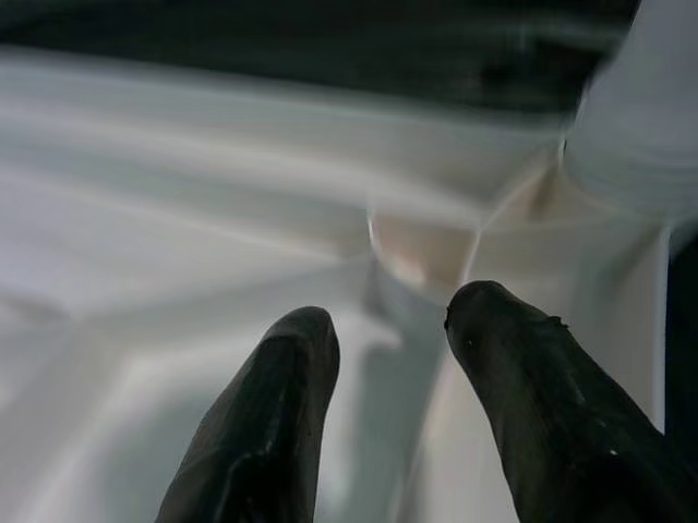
<question>Which is nearer in depth, the surface at x=560, y=398 or the surface at x=60, y=473? Reply in plain English.</question>
<answer>The surface at x=560, y=398 is closer.</answer>
<question>What's the depth to the surface at x=323, y=347, in mm? Roughly is fine. Reply in plain English.</question>
<answer>About 85 millimeters.</answer>
<question>What's the z-distance of the surface at x=472, y=321 from the camera, in mm? Roughly is fine. Reply in plain English.</question>
<answer>Close to 92 millimeters.</answer>
<question>From the camera's point of view, is the surface at x=297, y=328 or the surface at x=278, y=230 farther away? Reply in plain English.</question>
<answer>The surface at x=278, y=230 is the more distant one.</answer>
<question>If I'm looking through this camera, how far away is the surface at x=529, y=281, in mm? Roughly is fine. Reply in plain English.</question>
<answer>That's 167 millimeters.</answer>
<question>In the actual world, the surface at x=323, y=347 is how far from the surface at x=297, y=328, in mm? Roughly is fine. Reply in plain English.</question>
<answer>It comes to 8 millimeters.</answer>
